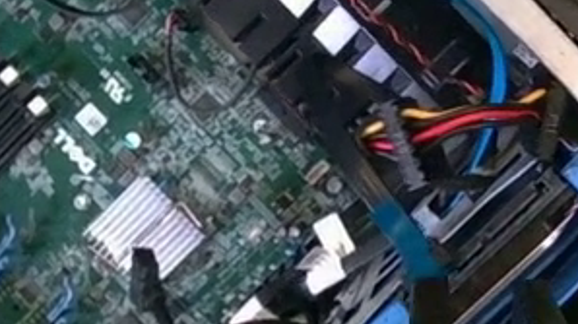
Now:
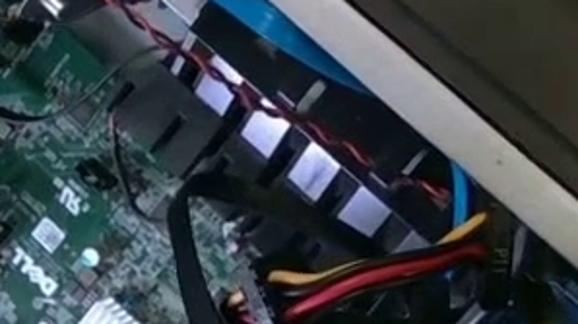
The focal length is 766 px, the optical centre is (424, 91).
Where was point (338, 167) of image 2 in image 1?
[395, 66]
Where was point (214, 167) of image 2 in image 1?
[285, 60]
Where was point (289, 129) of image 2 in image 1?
[358, 31]
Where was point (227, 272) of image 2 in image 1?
[255, 162]
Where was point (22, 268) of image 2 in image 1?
[63, 147]
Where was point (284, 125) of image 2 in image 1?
[354, 28]
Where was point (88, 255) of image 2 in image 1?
[130, 138]
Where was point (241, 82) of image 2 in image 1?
out of view
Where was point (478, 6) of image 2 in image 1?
out of view
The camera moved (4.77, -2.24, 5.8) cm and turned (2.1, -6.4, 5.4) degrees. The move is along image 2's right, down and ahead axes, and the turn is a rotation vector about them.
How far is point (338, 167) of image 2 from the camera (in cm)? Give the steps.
Same point in image 1: (395, 66)
Lens distortion: small
Without the rotation = (395, 66) rotated by (-2.1, 6.4, -5.4) degrees = (480, 93)
Shift in x = 480 − 338 = 142 px
Pixels from centre = 480 − 424 = 56 px
Depth = (focal length × move right − pixels from centre × move ahead) ÷ shift = (766 × 4.77 − 56 × 5.8) ÷ 142 = (3653.82 − 324.8) ÷ 142 = 3329.02 ÷ 142 = 23.4 cm
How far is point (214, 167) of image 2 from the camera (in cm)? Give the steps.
Same point in image 1: (285, 60)
Lens distortion: small
Without the rotation = (285, 60) rotated by (-2.1, 6.4, -5.4) degrees = (371, 97)
Shift in x = 371 − 214 = 157 px
Pixels from centre = 371 − 424 = -53 px
Depth = (focal length × move right − pixels from centre × move ahead) ÷ shift = (766 × 4.77 − (-53) × 5.8) ÷ 157 = (3653.82 − (-307.4)) ÷ 157 = 3961.22 ÷ 157 = 25.2 cm
